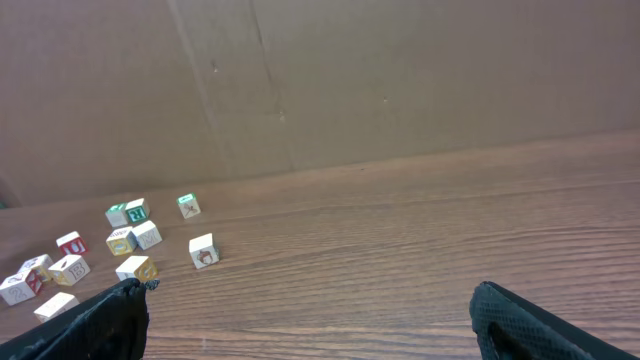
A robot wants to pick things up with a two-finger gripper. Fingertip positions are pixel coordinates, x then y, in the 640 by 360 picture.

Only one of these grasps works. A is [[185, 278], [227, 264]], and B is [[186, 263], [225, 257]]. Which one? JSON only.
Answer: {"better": "B", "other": "misses"}

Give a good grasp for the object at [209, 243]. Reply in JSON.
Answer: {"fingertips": [[187, 262], [226, 249]]}

